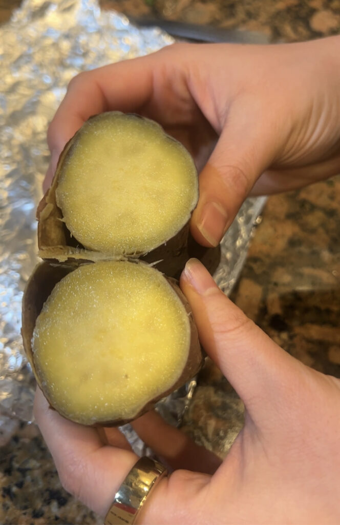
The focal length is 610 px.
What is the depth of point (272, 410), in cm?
19.4
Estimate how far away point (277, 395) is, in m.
0.193
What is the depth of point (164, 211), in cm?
20.4
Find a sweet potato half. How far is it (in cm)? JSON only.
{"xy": [107, 340], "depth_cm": 19.4}
